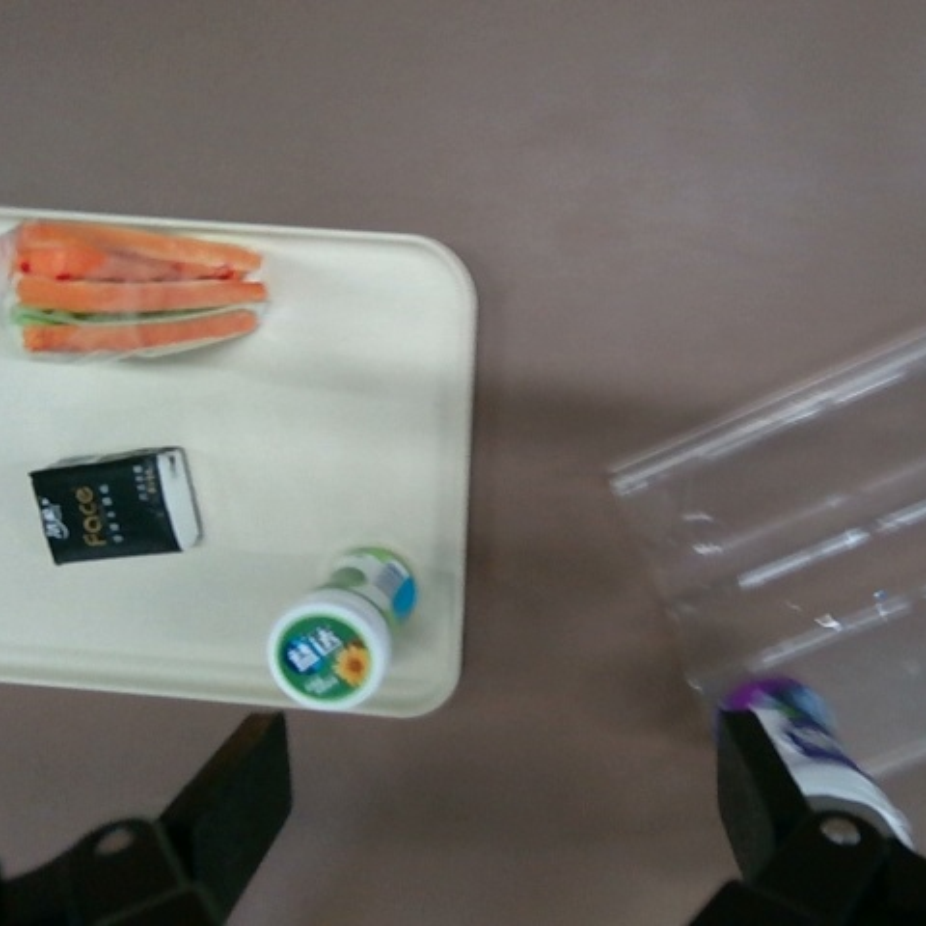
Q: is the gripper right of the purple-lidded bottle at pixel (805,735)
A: No
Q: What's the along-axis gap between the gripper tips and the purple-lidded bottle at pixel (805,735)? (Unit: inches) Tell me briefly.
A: 4.8 in from the fingertips.
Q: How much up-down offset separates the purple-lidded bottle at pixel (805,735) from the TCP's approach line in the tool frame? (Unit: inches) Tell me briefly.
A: Nudge it 2.7 in down.
